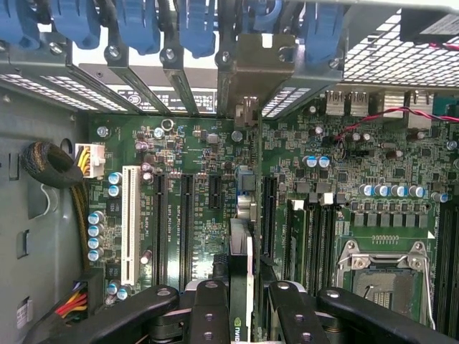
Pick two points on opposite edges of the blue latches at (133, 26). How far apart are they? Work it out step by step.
True size ~ 1.2 cm
Endpoints: (119, 29), (157, 23)
Size in the image = sqrt((157 - 119)**2 + (29 - 23)**2) = 38 px
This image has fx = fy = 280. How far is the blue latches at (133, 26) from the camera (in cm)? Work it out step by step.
Depth = focal length * true size / size in the image = 280 * 1.2 / 38 = 8.8 cm
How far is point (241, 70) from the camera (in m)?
0.101
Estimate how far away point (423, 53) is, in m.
0.129
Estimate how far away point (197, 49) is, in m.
0.096
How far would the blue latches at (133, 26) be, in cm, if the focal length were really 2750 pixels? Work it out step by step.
Depth = focal length * true size / size in the image = 2750 * 1.2 / 38 = 86.8 cm
